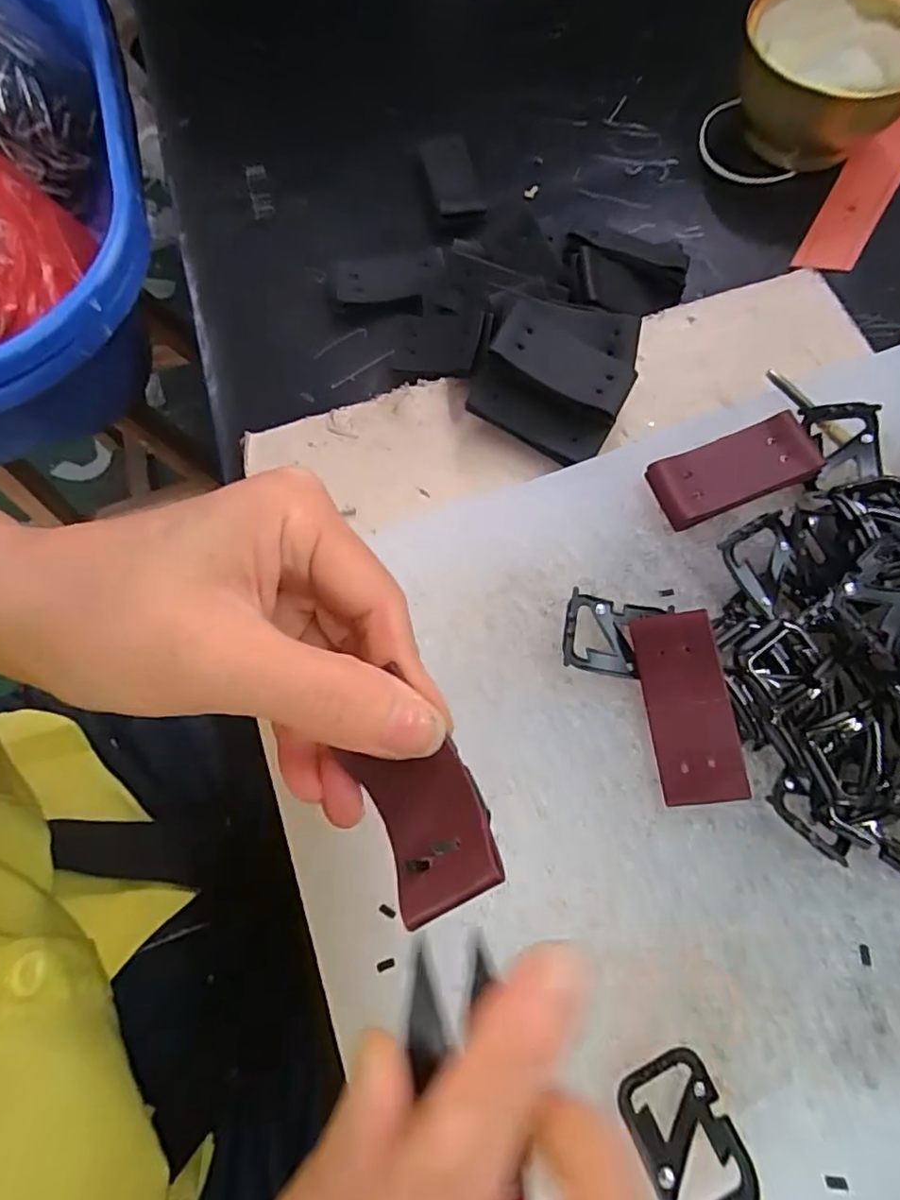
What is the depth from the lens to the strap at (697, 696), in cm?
20.4
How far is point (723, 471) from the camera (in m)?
0.231
